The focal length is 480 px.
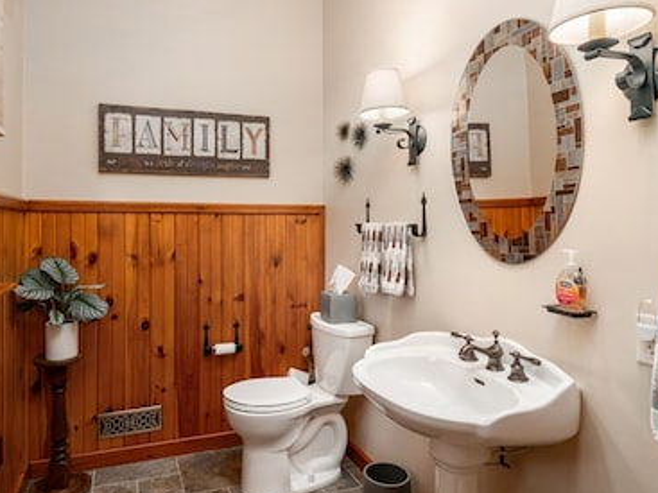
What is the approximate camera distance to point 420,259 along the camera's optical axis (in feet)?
7.16

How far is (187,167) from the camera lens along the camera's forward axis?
2676 mm

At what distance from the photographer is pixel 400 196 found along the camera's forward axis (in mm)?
2290

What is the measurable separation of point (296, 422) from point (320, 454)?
325mm

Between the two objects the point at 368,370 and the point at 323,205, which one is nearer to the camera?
the point at 368,370

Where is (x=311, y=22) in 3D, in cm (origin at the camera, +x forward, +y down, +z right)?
(300, -144, -13)

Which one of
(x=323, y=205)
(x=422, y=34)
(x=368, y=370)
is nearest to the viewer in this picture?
(x=368, y=370)

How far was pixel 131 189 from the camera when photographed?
101 inches

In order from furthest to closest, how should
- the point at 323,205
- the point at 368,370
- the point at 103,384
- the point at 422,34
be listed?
the point at 323,205
the point at 103,384
the point at 422,34
the point at 368,370

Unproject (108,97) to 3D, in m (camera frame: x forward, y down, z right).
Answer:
(2.50, -0.83, -1.23)

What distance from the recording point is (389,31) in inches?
92.5

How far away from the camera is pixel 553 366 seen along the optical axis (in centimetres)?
155

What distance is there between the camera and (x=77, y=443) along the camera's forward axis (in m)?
2.48

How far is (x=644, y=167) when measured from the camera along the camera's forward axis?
1.30 meters

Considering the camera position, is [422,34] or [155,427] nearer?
[422,34]

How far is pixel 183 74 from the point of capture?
8.73ft

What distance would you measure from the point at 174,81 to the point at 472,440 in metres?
2.33

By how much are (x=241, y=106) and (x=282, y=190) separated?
57 centimetres

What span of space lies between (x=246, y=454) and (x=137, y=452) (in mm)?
703

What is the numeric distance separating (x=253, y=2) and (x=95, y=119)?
1.20 meters

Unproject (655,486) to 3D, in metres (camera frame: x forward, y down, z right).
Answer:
(1.32, 0.60, 0.80)

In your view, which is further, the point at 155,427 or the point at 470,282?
the point at 155,427

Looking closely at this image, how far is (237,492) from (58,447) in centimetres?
90
